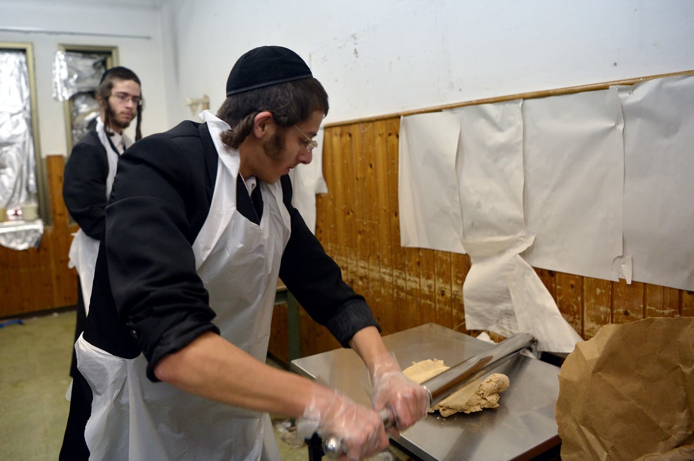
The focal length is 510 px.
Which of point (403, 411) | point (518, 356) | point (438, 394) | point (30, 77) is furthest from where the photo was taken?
point (30, 77)

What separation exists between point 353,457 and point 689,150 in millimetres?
1191

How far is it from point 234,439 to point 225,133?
0.68 m

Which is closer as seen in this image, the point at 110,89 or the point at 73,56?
the point at 110,89

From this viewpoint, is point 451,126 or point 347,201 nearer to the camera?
point 451,126

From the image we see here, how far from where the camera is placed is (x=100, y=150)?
2613 millimetres

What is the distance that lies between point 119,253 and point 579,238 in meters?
1.39

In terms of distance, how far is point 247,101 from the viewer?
1082 millimetres

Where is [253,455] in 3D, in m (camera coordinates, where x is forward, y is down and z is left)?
(1.20, 0.53, 0.22)

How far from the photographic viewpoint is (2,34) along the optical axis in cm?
445

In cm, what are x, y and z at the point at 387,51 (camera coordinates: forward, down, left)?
(236, -82, -19)

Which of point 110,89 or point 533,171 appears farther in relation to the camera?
point 110,89

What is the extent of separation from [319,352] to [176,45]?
3.30 m

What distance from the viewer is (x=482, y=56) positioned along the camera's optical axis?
1.91 metres

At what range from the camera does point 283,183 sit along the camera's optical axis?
1.29 meters

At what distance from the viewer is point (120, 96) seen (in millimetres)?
2680

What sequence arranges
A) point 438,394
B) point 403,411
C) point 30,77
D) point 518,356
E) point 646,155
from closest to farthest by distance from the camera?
1. point 403,411
2. point 438,394
3. point 646,155
4. point 518,356
5. point 30,77

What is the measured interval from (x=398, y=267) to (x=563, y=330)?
0.87m

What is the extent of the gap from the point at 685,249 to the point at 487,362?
24.3 inches

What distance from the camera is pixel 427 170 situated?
85.7 inches

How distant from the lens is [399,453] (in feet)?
7.35

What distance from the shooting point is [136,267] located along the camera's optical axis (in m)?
0.79

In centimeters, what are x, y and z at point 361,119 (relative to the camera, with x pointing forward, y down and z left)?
(254, -55, -7)
